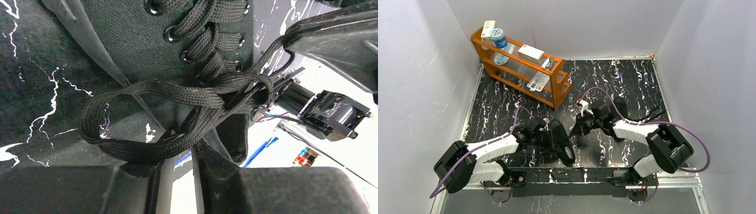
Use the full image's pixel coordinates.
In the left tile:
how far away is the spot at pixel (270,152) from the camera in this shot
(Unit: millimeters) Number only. 897
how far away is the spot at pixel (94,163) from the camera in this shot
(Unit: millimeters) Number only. 158
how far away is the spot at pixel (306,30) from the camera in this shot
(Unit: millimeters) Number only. 106
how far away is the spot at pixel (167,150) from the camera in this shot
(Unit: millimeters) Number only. 86
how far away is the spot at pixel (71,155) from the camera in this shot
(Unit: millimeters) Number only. 137
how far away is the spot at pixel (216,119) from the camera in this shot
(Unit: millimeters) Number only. 96
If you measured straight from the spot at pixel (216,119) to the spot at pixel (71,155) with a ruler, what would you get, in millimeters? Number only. 109
